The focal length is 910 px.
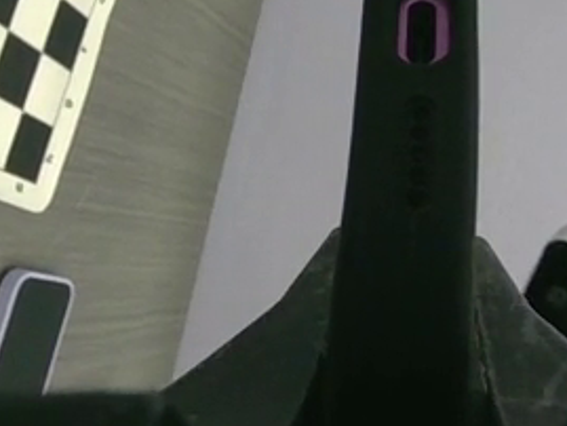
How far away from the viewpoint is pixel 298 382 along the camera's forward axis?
8.5cm

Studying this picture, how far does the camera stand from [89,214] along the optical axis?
67.1 centimetres

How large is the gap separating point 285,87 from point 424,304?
83.1 cm

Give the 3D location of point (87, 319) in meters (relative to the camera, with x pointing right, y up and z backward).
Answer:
(-0.141, -0.077, -0.708)

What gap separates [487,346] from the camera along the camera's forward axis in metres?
0.09

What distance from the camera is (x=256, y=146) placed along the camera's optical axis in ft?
2.97

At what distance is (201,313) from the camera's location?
904 mm

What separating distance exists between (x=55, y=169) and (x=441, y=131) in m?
0.55

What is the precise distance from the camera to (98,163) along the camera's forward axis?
667 millimetres

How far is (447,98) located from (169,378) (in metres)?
0.81

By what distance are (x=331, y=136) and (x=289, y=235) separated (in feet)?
0.34

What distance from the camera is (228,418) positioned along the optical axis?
75mm

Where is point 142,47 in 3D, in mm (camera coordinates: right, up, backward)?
(-102, 123, -688)

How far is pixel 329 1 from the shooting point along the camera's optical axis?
0.90m

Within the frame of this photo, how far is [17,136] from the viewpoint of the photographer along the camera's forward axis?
1.868 ft

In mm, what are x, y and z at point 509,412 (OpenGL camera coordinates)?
(18, -16, -72)
